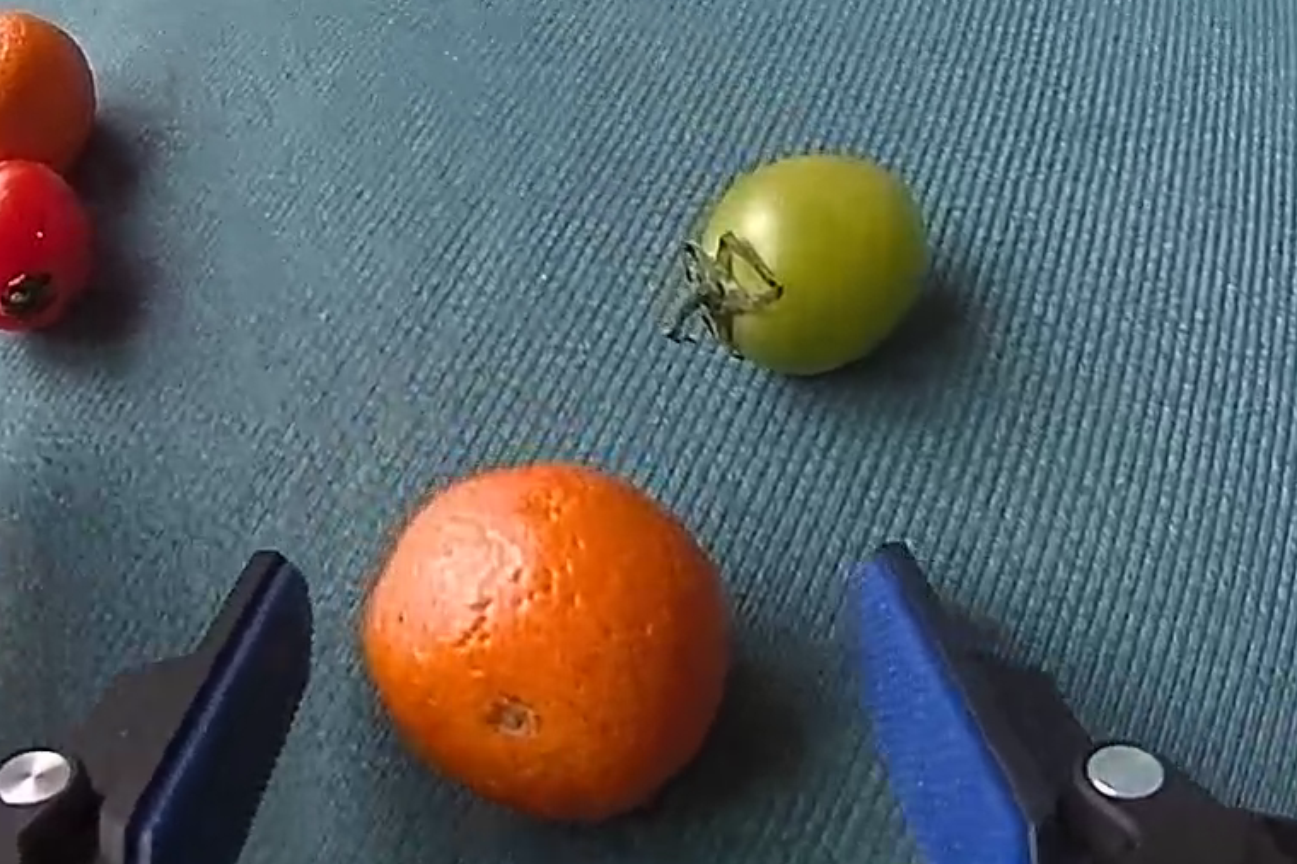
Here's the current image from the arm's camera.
Reading this photo right to left, which comes first, the orange at x=546, y=639 or the green tomato at x=823, y=262?
the green tomato
If a tape measure were stretched from the orange at x=546, y=639 to the green tomato at x=823, y=262, which way would it unroll in the image, left or right?
right
